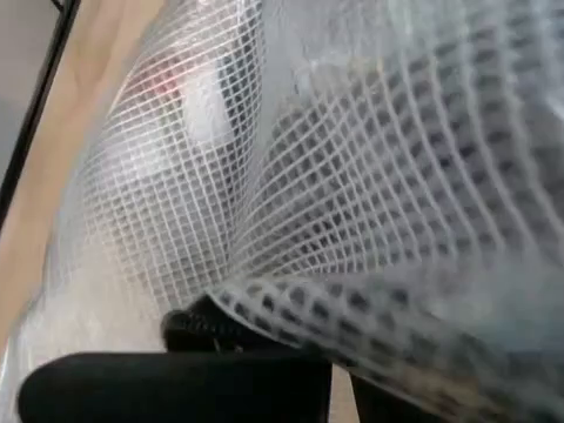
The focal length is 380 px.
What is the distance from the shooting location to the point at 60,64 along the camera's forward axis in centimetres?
30.9

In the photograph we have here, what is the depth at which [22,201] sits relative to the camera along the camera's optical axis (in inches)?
10.74

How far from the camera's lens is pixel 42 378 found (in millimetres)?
37

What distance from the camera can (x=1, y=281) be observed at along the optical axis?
254 mm

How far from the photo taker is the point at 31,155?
0.942ft

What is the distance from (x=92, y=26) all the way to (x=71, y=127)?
90 millimetres

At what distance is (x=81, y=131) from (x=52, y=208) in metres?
0.06

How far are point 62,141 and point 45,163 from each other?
0.02 meters

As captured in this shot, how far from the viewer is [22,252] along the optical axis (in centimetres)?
25.5

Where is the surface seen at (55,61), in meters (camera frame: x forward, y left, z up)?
(0.313, 0.179, 0.119)

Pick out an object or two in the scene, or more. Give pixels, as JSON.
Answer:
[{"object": "mesh", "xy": [284, 307]}]

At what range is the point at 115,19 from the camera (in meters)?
0.29

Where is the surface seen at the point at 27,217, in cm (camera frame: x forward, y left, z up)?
(26.5, 16.9, -0.4)

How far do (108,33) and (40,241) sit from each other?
0.16m

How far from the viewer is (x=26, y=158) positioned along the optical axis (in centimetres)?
28.9
